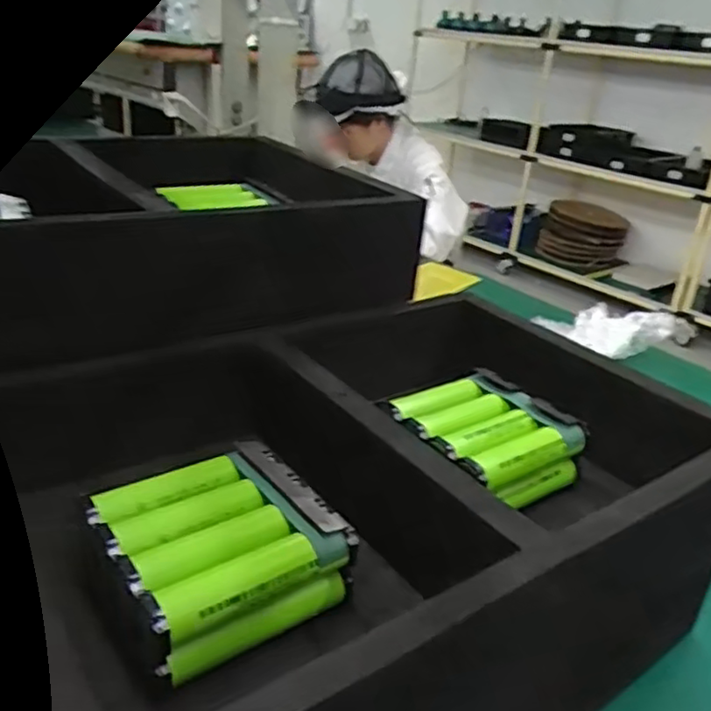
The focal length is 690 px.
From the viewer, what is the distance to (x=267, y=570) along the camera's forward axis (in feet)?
1.413

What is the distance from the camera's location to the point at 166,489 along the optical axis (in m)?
0.490

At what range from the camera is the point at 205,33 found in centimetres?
87.0

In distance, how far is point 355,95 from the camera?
63.10 inches

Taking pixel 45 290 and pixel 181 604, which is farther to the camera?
pixel 45 290

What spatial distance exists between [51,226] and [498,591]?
15.97 inches

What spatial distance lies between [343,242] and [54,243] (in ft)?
0.882

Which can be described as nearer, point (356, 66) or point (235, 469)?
point (235, 469)

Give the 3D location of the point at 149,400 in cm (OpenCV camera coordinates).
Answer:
(-16.4, 3.6, 54.6)

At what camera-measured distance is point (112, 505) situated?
18.20 inches

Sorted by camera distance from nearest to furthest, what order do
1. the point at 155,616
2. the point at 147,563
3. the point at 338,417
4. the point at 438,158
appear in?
the point at 155,616 < the point at 147,563 < the point at 338,417 < the point at 438,158

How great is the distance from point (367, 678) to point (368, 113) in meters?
1.528

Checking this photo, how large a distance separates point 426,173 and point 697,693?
134.1cm

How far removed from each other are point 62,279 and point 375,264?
30.0 centimetres

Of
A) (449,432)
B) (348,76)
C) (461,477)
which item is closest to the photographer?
(461,477)

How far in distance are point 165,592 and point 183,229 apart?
0.297 m

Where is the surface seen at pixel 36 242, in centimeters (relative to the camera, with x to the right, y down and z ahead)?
(-24.3, -8.6, 52.3)

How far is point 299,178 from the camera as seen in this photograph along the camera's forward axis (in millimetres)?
807

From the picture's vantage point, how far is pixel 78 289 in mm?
586

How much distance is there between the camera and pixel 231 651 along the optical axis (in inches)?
17.04

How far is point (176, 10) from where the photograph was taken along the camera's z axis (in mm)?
869

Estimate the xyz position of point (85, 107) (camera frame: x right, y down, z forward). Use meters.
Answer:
(-0.444, -0.408, 1.129)

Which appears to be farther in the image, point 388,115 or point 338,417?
point 388,115
